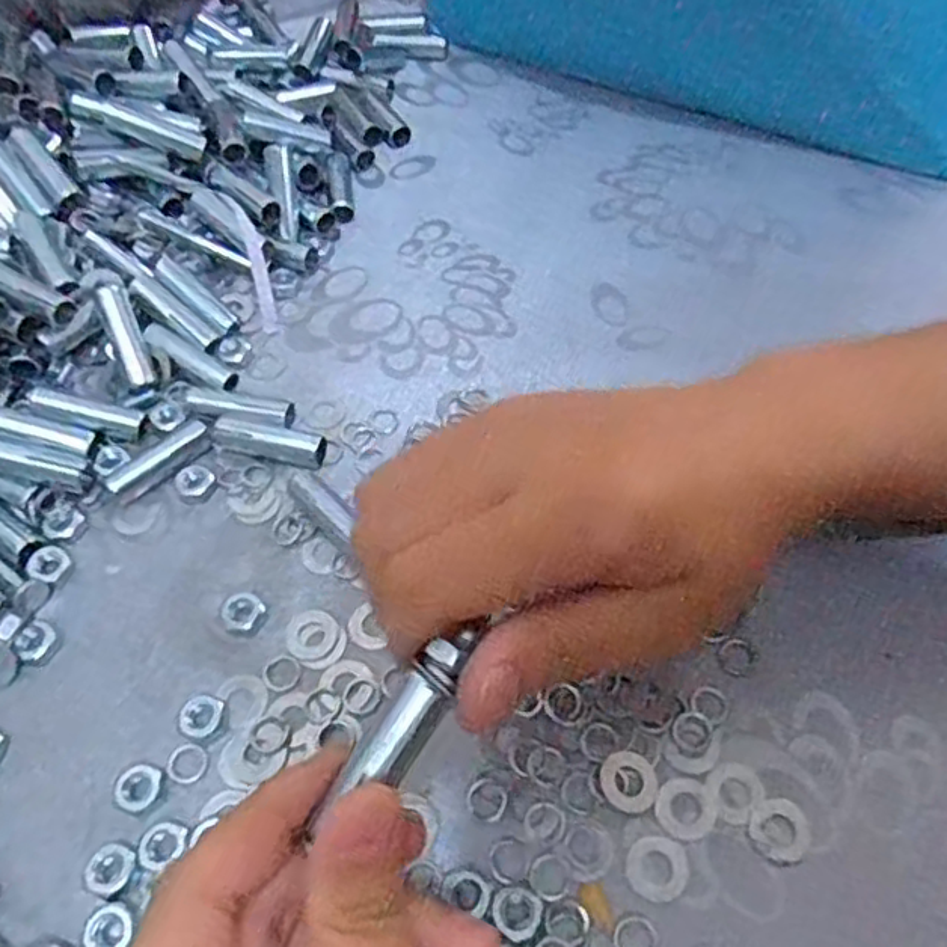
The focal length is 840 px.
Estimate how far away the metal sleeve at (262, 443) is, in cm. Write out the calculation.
Edges: (210, 430), (325, 455)
True span ≈ 4.2 cm
Apparent span = √((325 − 210)² + (455 − 430)²) = 118 px
Distance from the camera = focal length × true span / apparent span = 840 × 4.2 / 118 = 29.9 cm
